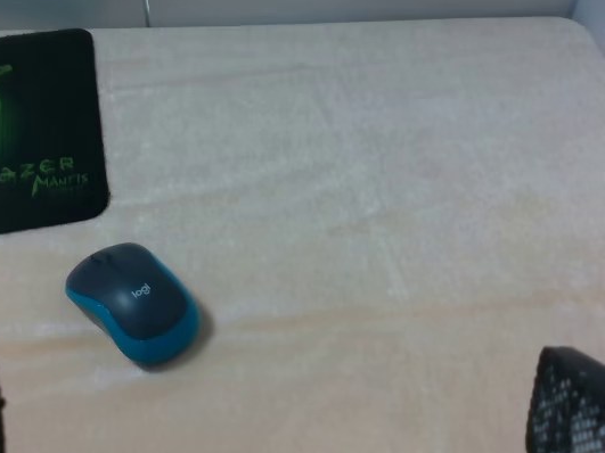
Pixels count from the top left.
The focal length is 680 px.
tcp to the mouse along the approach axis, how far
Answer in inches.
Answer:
Depth-wise, along the approach, the mouse lies in front of the fingers by 10.3 inches.
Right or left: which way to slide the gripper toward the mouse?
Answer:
For alignment with the mouse, the direction of travel is left.
